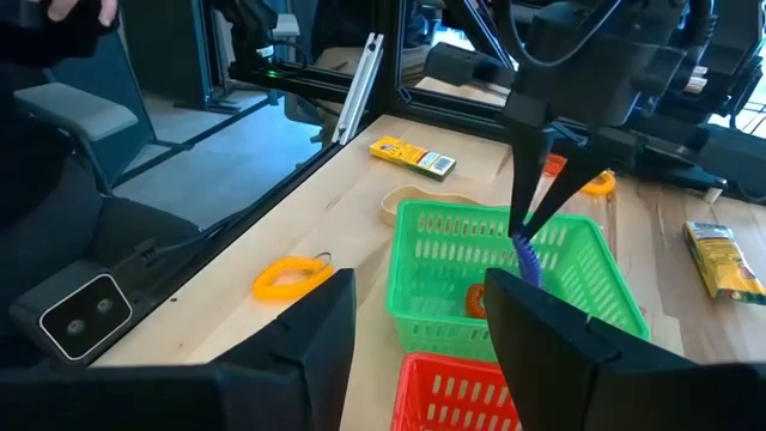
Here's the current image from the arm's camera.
- What's the along-axis gap between the gripper tips and the red basket at pixel [461, 392] (mm)?
- 64 millimeters
- hmm, the red basket at pixel [461, 392]... left of my hand or right?
- right
